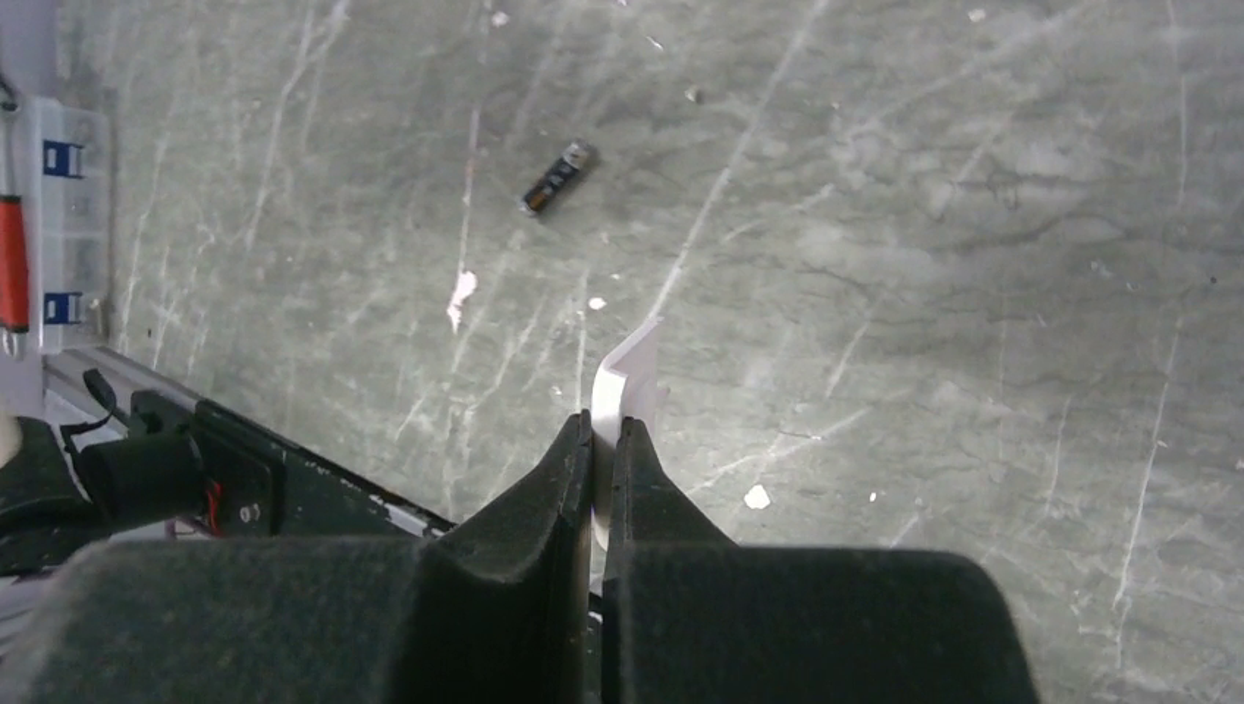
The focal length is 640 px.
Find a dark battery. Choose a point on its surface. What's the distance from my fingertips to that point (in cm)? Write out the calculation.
Where the fingertips would meet: pixel (608, 429), depth ≈ 14.9 cm
Dark battery: pixel (572, 162), depth ≈ 27.2 cm
Ahead = object depth − fingertip depth = 27.2 − 14.9 = 12.3 cm
Right of the fingertips ≈ -2.0 cm
Down from the fingertips ≈ -9.8 cm
Total distance = √(ahead² + right² + down²) = √(12.3² + (-2.0)² + (-9.8)²) = 15.9 cm
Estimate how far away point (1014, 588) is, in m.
0.207
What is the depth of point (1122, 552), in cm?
19.2
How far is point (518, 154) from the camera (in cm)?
29.7
